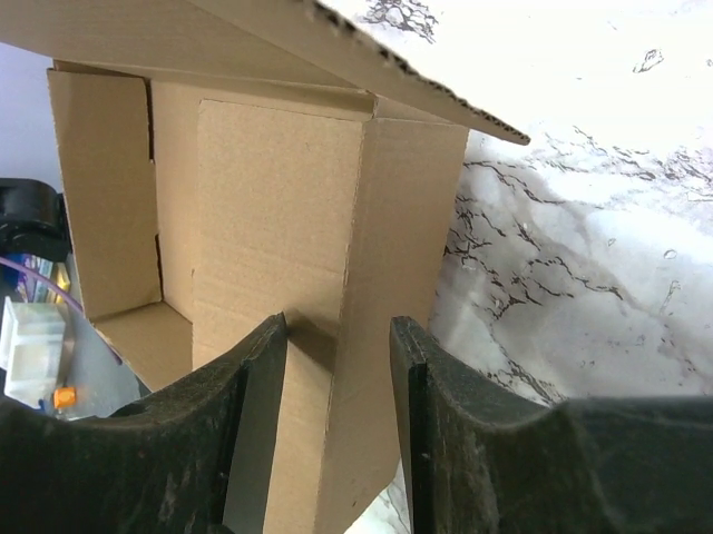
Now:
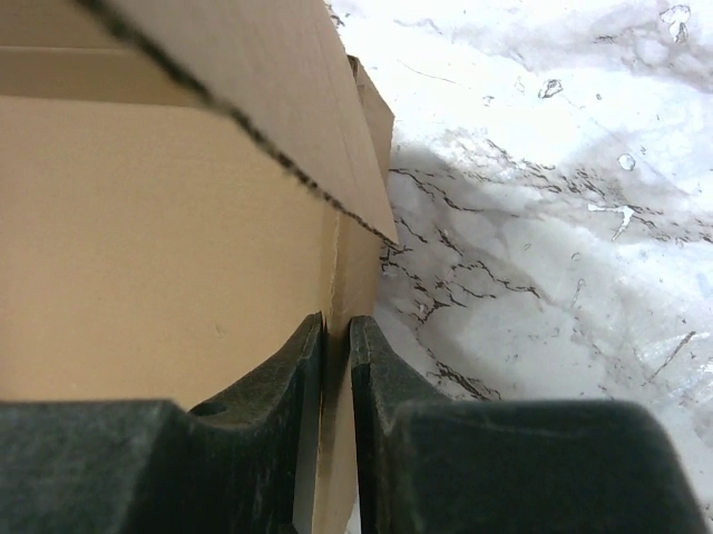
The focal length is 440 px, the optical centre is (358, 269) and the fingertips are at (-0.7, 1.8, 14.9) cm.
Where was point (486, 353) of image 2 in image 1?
[559, 356]
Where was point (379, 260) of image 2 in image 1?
[456, 254]
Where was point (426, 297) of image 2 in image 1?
[502, 292]
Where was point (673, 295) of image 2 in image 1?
out of view
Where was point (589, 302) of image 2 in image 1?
[684, 308]
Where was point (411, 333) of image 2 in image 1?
[485, 328]
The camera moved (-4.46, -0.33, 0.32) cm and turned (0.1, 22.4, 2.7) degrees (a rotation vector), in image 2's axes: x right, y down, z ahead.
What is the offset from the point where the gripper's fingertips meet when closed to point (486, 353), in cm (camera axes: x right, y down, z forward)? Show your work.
In image 1: (559, 356)
Lens distortion: small
Corrected for the turn = (559, 356) rotated by (-0.1, -22.4, -2.7) degrees = (378, 344)
Shift in x = 378 - 486 = -108 px
Pixels from centre = 378 - 358 = 20 px
Depth = (focal length * move right - pixels from centre * move ahead) / shift = (440 * (-4.46) - 20 * 0.32) / (-108) = (-1962.4 - 6.4) / (-108) = -1968.8 / (-108) = 18.2 cm
Right of the camera = (x - centre x) * depth / focal length = (486 - 358) * 18.2 / 440 = 5.3 cm
Down from the camera = (y - centre y) * depth / focal length = (353 - 269) * 18.2 / 440 = 3.5 cm
Offset = (right, down, depth) - fingertips = (5.3, 3.5, 18.2) - (-0.7, 1.8, 14.9) = (6.0, 1.7, 3.3) cm
Would closing now pinch that exact spot? no
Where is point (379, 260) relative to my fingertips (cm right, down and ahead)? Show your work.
In image 1: (456, 254)
Lens distortion: small
Corrected for the turn = (456, 254) rotated by (-0.1, -22.4, -2.7) degrees = (281, 254)
Shift in x = 281 - 379 = -98 px
Pixels from centre = 281 - 358 = -77 px
Depth = (focal length * move right - pixels from centre * move ahead) / shift = (440 * (-4.46) - (-77) * 0.32) / (-98) = (-1962.4 - (-24.64)) / (-98) = -1937.76 / (-98) = 19.8 cm
Right of the camera = (x - centre x) * depth / focal length = (379 - 358) * 19.8 / 440 = 0.9 cm
Down from the camera = (y - centre y) * depth / focal length = (260 - 269) * 19.8 / 440 = -0.4 cm
Offset = (right, down, depth) - fingertips = (0.9, -0.4, 19.8) - (-0.7, 1.8, 14.9) = (1.6, -2.2, 4.9) cm
Would closing now pinch that exact spot? no
